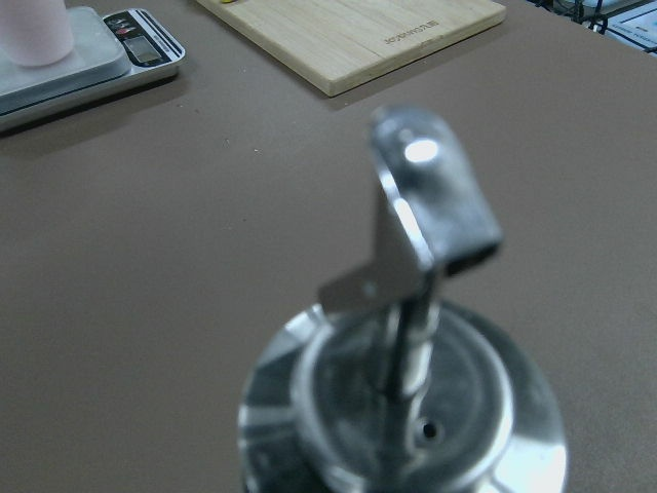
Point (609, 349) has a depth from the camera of twenty-six centimetres.
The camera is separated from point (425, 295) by ten centimetres.
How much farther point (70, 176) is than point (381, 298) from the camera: twenty-six centimetres.
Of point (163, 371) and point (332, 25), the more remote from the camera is point (332, 25).
